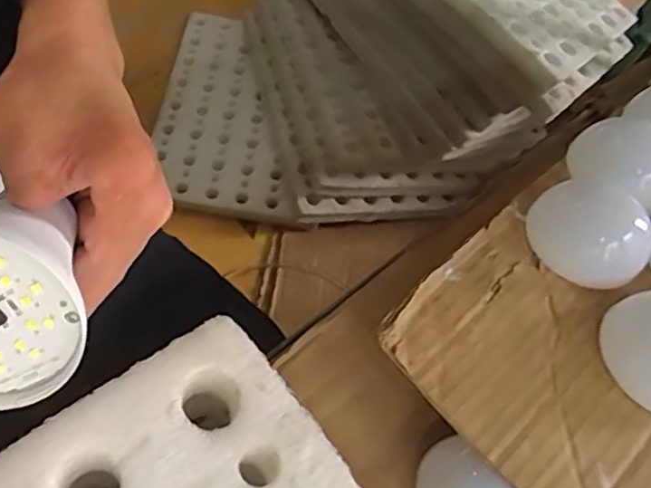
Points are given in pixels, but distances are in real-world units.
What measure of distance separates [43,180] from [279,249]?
43.83 inches

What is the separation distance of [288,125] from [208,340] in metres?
1.060

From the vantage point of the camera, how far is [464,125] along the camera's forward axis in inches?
45.78

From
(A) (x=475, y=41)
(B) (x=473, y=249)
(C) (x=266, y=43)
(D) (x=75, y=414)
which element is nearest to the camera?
(D) (x=75, y=414)

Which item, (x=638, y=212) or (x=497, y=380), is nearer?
(x=497, y=380)

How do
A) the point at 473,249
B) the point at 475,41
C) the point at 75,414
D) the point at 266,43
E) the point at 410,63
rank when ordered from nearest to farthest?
1. the point at 75,414
2. the point at 473,249
3. the point at 475,41
4. the point at 410,63
5. the point at 266,43

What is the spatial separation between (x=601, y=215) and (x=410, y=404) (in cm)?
15.8

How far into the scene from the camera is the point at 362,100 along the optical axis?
1282mm

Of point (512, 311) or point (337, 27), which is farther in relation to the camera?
point (337, 27)

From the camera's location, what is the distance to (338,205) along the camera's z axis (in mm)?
1286

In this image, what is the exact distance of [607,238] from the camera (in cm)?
39.8

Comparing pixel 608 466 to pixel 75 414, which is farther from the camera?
pixel 608 466

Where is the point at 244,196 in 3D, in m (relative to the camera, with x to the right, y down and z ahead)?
(-0.169, -0.100, 1.327)

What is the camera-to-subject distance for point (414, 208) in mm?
1385

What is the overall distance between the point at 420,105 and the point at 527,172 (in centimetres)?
76.7

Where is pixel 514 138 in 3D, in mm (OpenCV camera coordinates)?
(383, -223, 1384)

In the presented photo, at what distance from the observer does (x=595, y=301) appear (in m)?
0.405

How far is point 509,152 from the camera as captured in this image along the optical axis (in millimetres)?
1436

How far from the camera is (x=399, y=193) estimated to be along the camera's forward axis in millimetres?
1334

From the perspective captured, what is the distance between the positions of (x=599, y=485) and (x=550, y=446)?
25mm

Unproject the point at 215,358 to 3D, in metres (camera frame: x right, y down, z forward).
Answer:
(-0.052, 0.052, 0.306)

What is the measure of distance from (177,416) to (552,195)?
10.59 inches

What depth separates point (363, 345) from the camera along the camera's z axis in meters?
0.404
